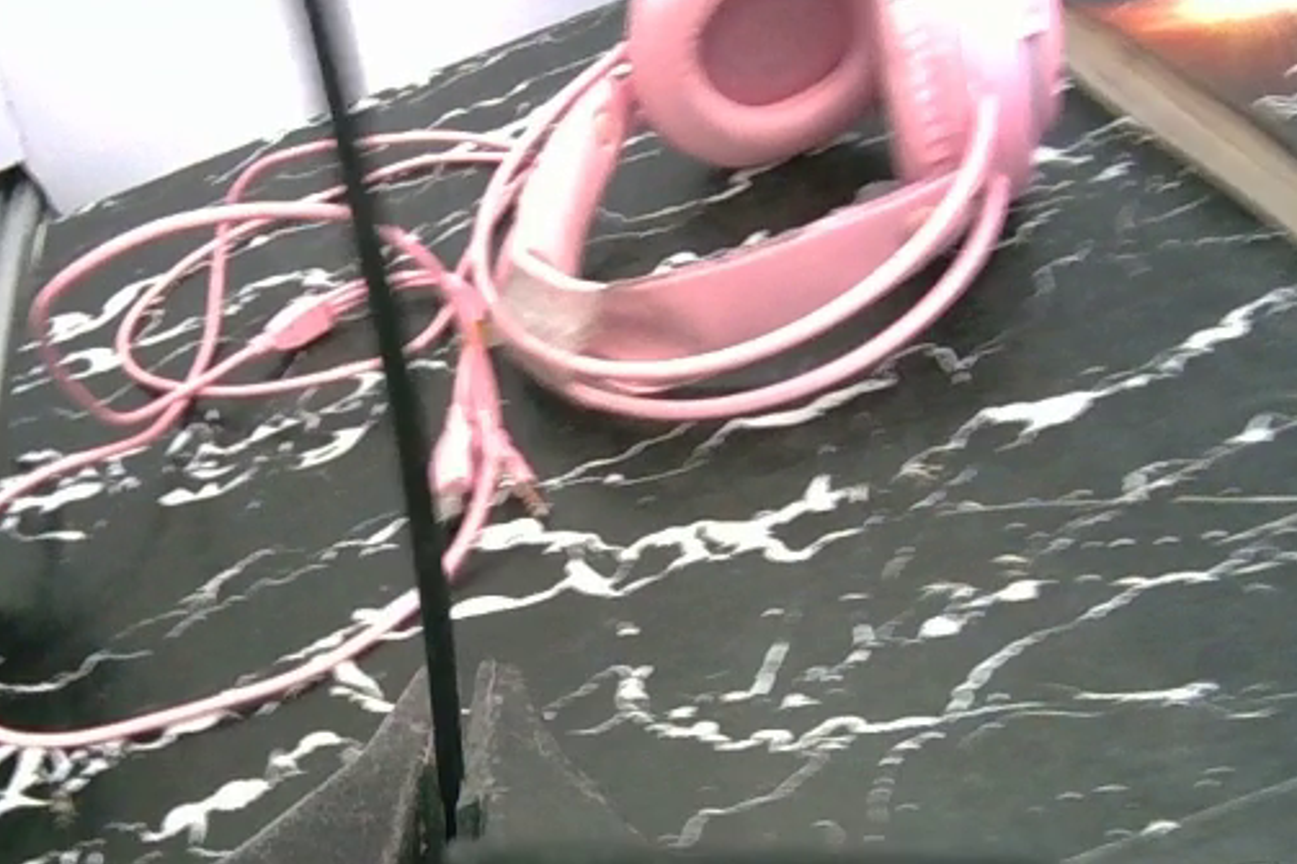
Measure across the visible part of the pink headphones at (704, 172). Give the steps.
True span: about 18.8 cm
Endpoints: (501, 172), (1027, 172)
Span in pixels = 1027 - 501 = 526 px
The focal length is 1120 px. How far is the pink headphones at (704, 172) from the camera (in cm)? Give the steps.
Distance from the camera = focal length * true span / span in pixels = 1120 * 18.8 / 526 = 40.0 cm
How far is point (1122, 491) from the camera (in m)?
0.299
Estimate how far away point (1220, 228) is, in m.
0.356
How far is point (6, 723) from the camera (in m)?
0.354
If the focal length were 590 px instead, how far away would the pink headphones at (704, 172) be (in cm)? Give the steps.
Distance from the camera = focal length * true span / span in pixels = 590 * 18.8 / 526 = 21.1 cm
